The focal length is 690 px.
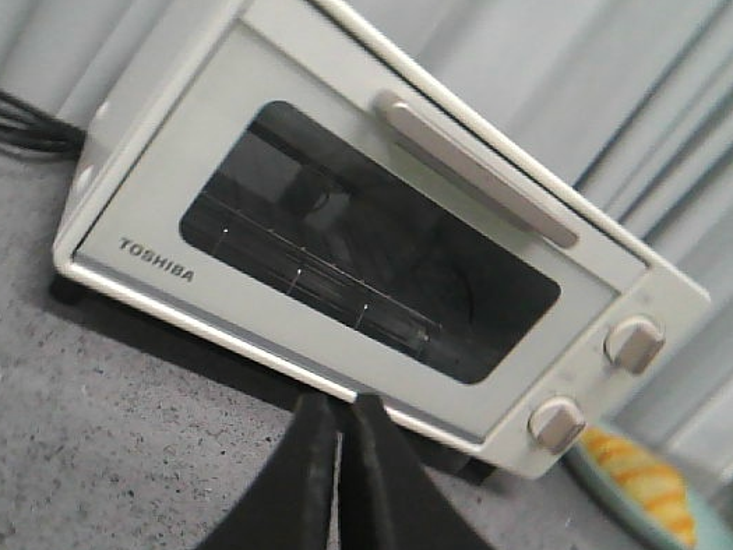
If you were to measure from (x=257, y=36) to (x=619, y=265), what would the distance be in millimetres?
252

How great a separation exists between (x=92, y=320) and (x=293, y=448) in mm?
313

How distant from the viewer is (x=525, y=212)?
0.361 metres

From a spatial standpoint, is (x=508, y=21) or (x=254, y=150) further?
(x=508, y=21)

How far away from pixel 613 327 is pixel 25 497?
0.341 m

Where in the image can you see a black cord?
(14,122)

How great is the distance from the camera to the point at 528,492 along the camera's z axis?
0.551 m

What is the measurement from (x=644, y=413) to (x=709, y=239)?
25.9 cm

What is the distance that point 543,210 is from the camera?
0.369 m

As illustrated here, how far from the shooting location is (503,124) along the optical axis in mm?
648

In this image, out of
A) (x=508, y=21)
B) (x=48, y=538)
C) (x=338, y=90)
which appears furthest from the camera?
(x=508, y=21)

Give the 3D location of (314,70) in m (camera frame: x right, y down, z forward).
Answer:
(-0.024, -0.094, 0.311)

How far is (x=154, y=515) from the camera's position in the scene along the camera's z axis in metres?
0.291

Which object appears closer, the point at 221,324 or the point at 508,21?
the point at 221,324

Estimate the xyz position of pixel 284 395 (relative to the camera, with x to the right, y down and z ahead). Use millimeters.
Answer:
(-52, 76, 435)

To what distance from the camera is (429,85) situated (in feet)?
1.073

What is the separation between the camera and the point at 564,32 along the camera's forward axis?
2.086 feet

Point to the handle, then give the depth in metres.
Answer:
(475,172), 0.340 metres

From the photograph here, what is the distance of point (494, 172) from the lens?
35.7cm
